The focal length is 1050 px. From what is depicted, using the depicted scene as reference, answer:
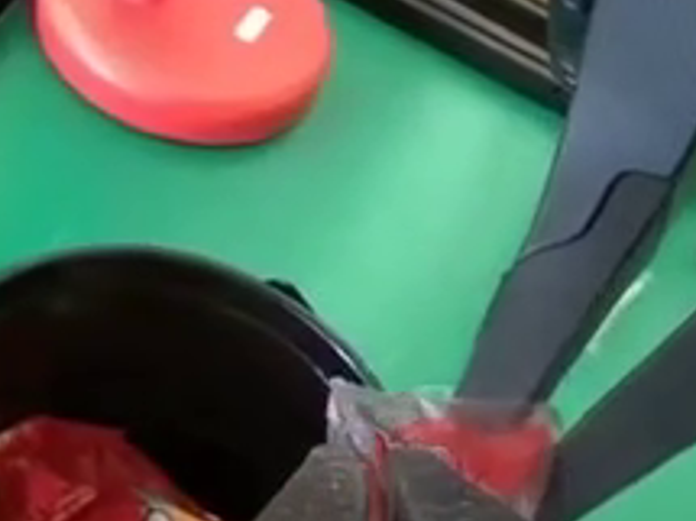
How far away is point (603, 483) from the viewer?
126 mm

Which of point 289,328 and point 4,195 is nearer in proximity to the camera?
point 289,328

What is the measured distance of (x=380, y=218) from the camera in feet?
1.67

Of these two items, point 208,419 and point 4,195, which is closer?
point 208,419

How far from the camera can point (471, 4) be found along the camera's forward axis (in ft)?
2.05

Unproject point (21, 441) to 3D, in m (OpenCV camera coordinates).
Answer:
(-0.103, 0.057, 0.320)

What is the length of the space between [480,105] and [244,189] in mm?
167

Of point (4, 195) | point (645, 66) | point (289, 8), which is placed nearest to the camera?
point (645, 66)

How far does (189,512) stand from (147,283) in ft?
0.27

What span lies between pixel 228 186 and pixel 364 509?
15.83 inches

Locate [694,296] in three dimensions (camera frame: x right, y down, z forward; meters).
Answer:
(0.180, 0.019, 0.561)

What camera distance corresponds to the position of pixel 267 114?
0.49 m

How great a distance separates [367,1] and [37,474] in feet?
1.20

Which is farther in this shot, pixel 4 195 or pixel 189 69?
pixel 189 69

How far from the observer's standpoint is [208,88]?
47.9 centimetres

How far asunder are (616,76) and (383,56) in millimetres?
461

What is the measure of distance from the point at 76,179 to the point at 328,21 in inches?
7.72

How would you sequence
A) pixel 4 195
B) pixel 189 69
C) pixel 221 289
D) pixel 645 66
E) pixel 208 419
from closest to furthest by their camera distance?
1. pixel 645 66
2. pixel 221 289
3. pixel 208 419
4. pixel 4 195
5. pixel 189 69

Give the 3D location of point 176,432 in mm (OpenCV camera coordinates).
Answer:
(-58, 58, 347)

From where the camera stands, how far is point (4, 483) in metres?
0.31

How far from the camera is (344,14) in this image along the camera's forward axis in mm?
588

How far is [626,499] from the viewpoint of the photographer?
46.3cm

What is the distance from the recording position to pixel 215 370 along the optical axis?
32.7 cm
